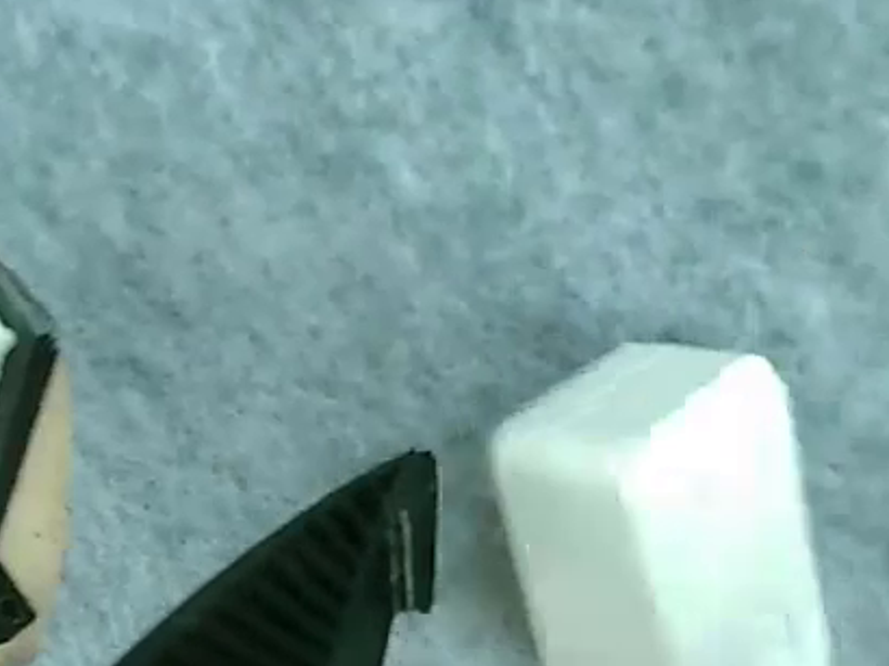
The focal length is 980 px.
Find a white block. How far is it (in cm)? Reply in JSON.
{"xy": [647, 480], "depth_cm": 9.6}
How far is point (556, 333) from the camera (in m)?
0.123
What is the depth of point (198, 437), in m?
0.147
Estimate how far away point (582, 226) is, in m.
0.117
